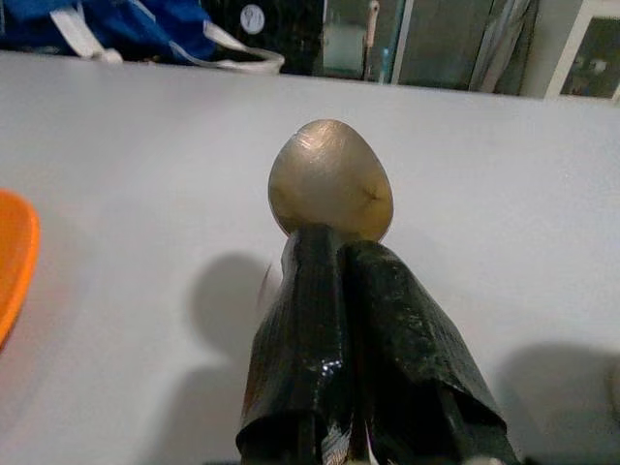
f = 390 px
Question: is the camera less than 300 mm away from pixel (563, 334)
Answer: Yep.

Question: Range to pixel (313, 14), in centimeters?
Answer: Approximately 94.0 cm.

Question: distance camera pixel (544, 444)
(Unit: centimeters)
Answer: It's 13.1 cm away.

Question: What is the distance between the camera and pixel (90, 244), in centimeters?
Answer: I'd say 19.6 cm.

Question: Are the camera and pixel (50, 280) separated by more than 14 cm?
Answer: Yep.

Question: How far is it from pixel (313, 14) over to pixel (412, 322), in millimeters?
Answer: Just about 1026 mm.

